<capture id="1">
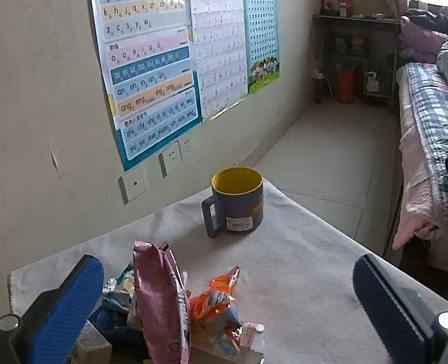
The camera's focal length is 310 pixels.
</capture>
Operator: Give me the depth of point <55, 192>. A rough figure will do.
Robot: 0.64 m.
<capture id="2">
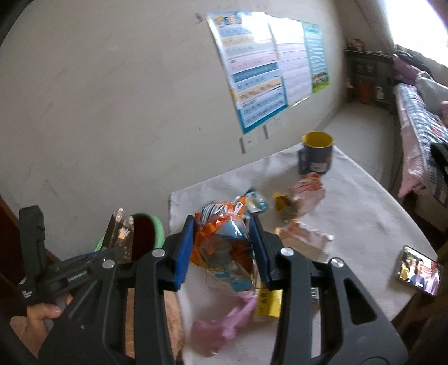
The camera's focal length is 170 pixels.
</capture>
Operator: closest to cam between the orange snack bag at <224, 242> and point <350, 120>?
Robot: The orange snack bag at <224, 242>.
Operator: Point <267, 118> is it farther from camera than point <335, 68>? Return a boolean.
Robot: False
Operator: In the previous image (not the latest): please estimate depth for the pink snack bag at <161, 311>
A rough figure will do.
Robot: 0.26 m.
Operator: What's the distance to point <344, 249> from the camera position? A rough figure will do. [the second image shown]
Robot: 0.24 m.
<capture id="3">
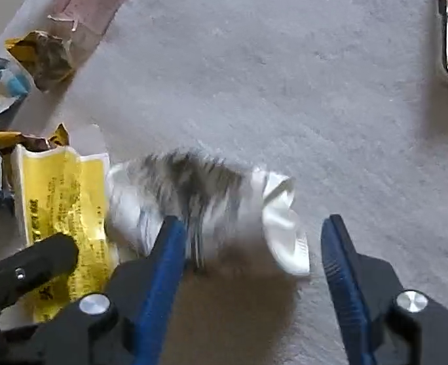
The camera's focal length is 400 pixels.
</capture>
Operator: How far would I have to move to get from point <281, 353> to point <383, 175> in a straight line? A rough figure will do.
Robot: 0.08 m.
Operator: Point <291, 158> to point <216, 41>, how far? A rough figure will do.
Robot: 0.09 m.
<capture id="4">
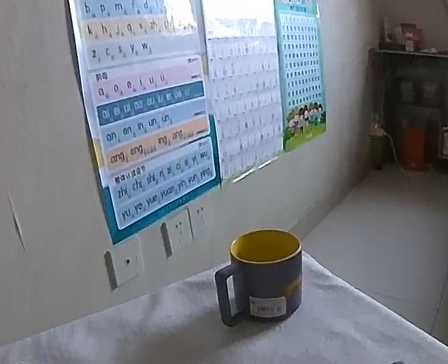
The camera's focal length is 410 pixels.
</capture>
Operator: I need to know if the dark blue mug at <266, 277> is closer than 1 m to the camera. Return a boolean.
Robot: True
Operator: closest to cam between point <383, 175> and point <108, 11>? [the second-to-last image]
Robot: Point <383, 175>.
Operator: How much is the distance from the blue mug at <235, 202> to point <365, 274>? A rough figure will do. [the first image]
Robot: 0.38 m.
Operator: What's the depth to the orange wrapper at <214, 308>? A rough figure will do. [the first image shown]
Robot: 0.27 m.
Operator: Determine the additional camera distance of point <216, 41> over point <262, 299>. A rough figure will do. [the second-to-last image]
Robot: 0.06 m.
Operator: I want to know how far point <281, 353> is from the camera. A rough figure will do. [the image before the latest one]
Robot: 0.15 m.
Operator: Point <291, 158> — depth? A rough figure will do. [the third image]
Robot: 0.18 m.
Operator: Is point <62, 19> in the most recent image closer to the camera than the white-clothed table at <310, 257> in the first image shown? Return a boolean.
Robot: False
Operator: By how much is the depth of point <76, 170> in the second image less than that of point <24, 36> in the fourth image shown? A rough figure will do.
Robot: 0.20 m.
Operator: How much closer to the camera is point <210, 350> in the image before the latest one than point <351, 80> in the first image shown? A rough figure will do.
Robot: 2.03 m.
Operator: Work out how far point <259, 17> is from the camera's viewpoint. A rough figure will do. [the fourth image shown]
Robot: 1.20 m.
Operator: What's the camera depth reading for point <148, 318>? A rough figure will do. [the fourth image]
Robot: 0.48 m.
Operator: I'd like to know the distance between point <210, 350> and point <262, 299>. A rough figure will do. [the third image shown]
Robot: 0.04 m.
